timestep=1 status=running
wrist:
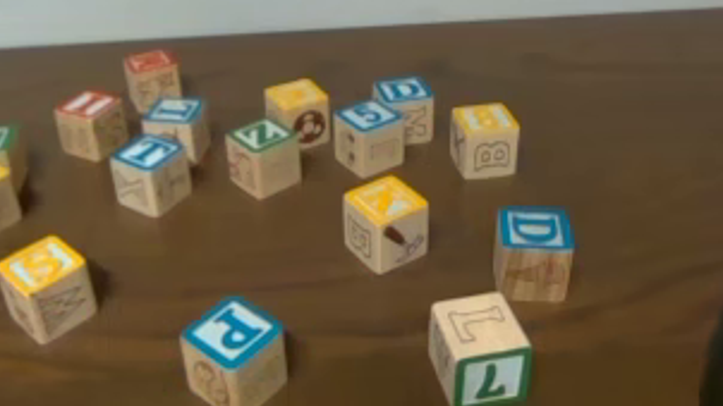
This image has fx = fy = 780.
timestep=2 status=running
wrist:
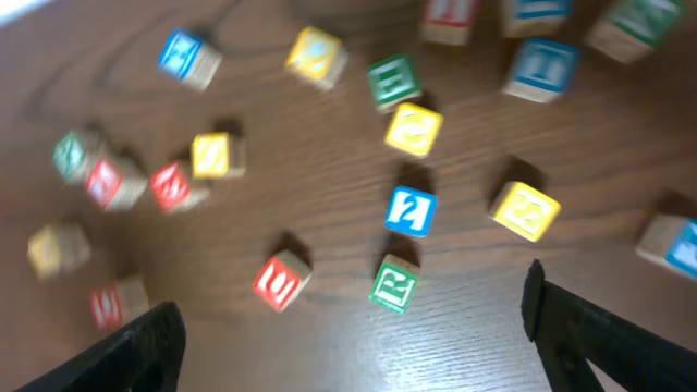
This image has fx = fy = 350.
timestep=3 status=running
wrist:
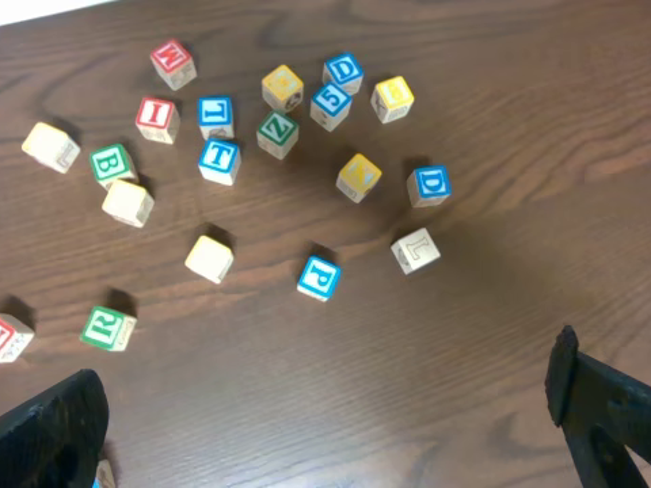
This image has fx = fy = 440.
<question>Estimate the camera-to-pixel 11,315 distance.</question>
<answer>0.383 m</answer>
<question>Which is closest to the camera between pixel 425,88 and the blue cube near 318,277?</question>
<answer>the blue cube near 318,277</answer>
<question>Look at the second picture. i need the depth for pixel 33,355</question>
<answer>0.361 m</answer>
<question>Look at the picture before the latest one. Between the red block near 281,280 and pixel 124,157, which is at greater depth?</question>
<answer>pixel 124,157</answer>
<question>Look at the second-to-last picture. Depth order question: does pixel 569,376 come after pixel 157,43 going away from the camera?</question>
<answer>no</answer>
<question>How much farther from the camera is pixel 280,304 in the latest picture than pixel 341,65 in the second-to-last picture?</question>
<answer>0.128 m</answer>
